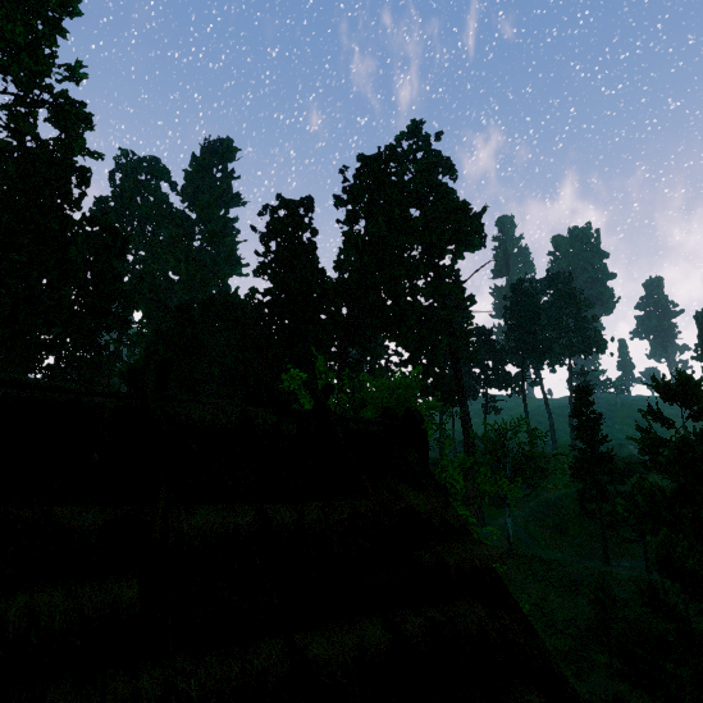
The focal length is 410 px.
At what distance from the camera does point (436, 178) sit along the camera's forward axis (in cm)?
5372

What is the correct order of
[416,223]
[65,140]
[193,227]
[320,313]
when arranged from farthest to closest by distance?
[193,227] > [416,223] > [320,313] > [65,140]

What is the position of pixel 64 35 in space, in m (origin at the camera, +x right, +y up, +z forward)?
(-25.24, 28.05, 36.53)

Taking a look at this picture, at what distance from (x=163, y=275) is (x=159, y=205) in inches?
469

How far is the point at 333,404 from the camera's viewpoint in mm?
11585

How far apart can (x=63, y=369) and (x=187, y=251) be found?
129 feet

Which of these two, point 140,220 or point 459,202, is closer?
point 459,202

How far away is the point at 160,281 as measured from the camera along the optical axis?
68564mm

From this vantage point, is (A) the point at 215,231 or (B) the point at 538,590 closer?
(B) the point at 538,590

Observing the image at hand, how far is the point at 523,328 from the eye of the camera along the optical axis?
69.4m

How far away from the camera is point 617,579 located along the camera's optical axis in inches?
1100

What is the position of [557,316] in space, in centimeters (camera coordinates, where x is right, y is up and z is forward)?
(3956, 681, 7610)

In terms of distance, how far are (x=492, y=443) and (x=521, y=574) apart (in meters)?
8.78

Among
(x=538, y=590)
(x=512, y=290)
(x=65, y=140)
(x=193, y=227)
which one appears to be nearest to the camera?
(x=538, y=590)

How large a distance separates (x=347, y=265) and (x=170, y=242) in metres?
34.6

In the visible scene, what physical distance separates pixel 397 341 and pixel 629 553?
101 ft

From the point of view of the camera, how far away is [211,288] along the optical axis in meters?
70.7

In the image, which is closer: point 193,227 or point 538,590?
point 538,590

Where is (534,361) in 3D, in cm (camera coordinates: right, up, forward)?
(3408, -170, 7432)

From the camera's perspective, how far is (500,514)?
5154 cm

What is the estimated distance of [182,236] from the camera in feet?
228

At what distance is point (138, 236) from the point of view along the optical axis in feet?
232

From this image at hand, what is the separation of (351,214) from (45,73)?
25.3 meters
